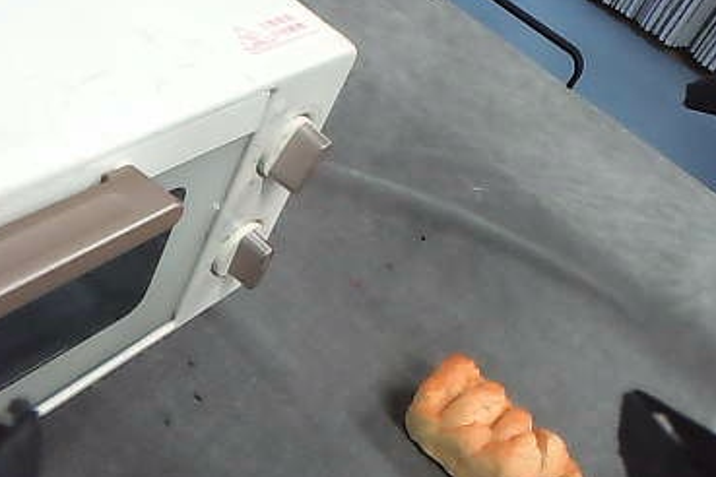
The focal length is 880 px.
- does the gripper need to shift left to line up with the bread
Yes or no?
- no
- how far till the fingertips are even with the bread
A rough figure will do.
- 30 centimetres
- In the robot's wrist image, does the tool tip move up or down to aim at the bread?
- down
